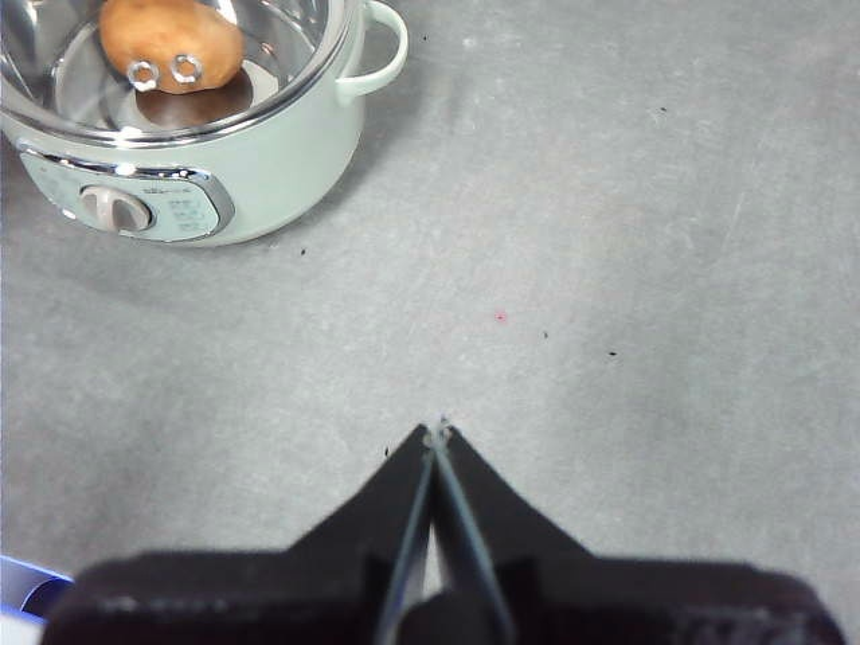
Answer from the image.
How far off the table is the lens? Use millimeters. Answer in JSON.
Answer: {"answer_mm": 428}
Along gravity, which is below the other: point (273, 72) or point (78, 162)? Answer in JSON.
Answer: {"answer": "point (273, 72)"}
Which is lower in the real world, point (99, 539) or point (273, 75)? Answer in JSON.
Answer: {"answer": "point (99, 539)"}
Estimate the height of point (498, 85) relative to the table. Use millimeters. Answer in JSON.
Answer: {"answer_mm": 0}
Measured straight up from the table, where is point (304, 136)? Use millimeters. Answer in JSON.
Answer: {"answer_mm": 101}
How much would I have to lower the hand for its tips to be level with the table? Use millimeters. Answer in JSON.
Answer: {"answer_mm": 294}
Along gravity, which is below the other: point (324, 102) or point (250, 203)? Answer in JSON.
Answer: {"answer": "point (250, 203)"}
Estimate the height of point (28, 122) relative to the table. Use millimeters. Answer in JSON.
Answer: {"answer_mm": 129}
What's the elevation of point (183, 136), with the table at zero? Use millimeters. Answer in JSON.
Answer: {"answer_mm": 131}
